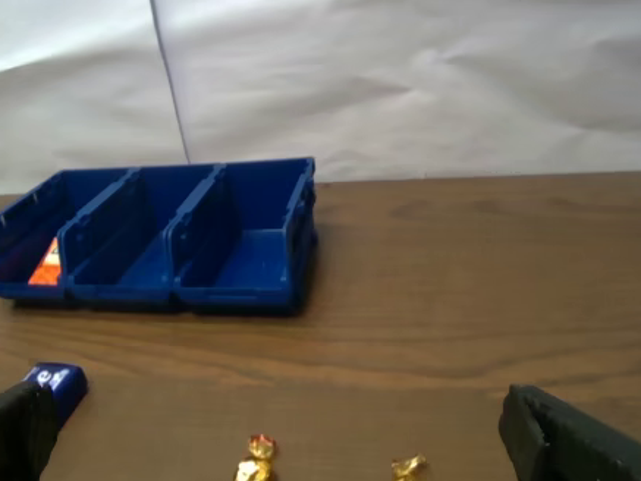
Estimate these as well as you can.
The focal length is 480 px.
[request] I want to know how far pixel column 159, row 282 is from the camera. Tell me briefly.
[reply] Around 44.4 centimetres.
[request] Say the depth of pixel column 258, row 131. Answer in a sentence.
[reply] It's 58.7 centimetres away.
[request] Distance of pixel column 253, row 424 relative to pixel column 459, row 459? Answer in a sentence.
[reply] It's about 12.4 centimetres.
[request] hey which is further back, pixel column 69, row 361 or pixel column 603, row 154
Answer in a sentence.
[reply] I'd go with pixel column 603, row 154.
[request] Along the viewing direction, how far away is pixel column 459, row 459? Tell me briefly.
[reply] About 27.2 centimetres.
